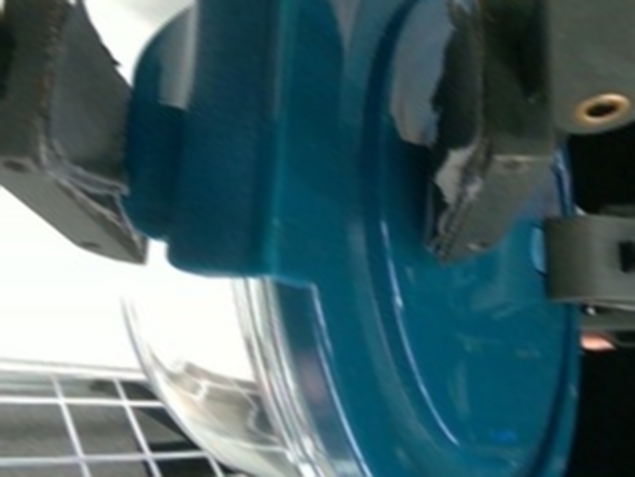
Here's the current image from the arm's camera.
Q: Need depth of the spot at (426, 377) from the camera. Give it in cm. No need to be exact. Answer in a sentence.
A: From the lens, the spot at (426, 377) is about 10 centimeters away.
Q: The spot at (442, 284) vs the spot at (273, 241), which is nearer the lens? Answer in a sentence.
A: Checking the spot at (442, 284) against the spot at (273, 241), the one with less depth is the spot at (273, 241).
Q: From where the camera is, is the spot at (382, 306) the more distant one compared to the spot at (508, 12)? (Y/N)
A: Y.
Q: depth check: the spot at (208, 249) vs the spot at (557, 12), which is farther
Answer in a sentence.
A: Of the spot at (208, 249) and the spot at (557, 12), the one sitting further away is the spot at (208, 249).
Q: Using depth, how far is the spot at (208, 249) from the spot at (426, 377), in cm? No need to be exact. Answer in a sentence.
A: distance from the spot at (208, 249) to the spot at (426, 377) is roughly 4 centimeters
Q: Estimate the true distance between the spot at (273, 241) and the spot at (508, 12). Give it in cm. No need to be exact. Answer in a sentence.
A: The direct distance between the spot at (273, 241) and the spot at (508, 12) works out to 4 centimeters.
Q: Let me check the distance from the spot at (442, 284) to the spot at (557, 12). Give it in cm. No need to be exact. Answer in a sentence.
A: distance from the spot at (442, 284) to the spot at (557, 12) is roughly 6 centimeters
